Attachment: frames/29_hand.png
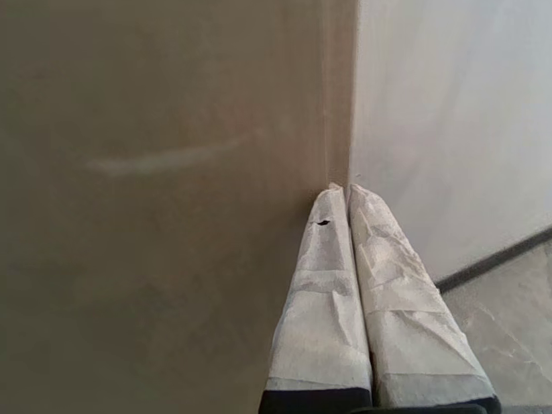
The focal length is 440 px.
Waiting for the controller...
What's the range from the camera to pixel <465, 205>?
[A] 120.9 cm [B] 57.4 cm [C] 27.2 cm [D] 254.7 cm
B
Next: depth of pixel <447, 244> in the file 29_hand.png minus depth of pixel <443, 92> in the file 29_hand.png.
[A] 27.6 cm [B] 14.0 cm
A
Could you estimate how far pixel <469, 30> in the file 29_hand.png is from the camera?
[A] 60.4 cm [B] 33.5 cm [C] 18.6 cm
B
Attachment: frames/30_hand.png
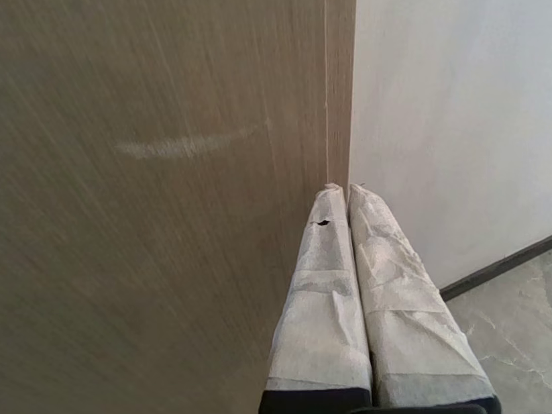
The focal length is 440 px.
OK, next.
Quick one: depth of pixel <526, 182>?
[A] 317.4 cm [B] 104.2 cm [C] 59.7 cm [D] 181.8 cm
C
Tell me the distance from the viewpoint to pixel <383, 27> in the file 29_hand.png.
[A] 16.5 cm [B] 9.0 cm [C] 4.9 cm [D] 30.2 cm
D
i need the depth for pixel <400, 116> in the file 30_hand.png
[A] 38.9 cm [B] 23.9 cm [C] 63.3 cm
A
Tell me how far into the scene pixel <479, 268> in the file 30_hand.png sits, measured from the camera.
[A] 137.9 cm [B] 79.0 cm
B
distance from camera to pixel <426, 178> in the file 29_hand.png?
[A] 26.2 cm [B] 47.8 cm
B
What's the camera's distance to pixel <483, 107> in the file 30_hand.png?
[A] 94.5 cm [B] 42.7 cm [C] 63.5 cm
B
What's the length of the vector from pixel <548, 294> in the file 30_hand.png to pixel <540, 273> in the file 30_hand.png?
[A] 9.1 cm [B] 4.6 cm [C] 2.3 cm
B
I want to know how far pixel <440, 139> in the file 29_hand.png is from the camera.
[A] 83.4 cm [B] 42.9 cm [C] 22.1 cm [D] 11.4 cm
B
